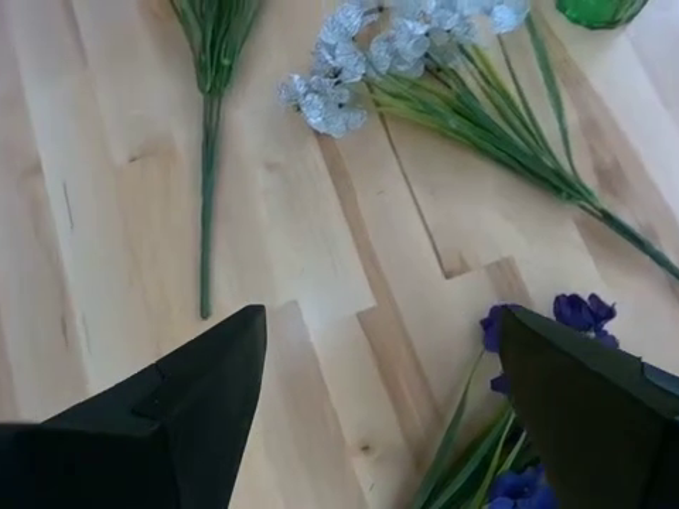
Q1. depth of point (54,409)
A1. 27.4 cm.

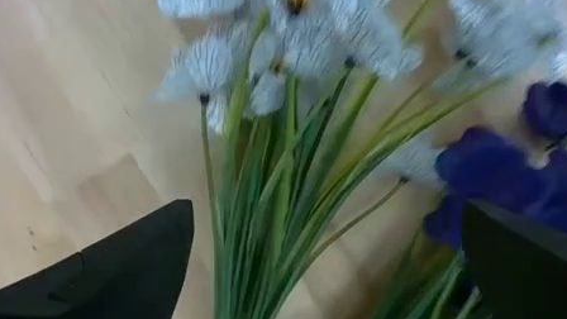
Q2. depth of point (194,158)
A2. 16.7 cm.

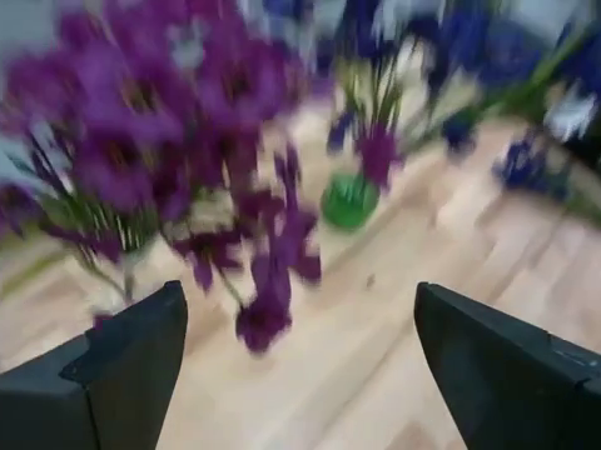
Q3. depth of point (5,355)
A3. 34.9 cm.

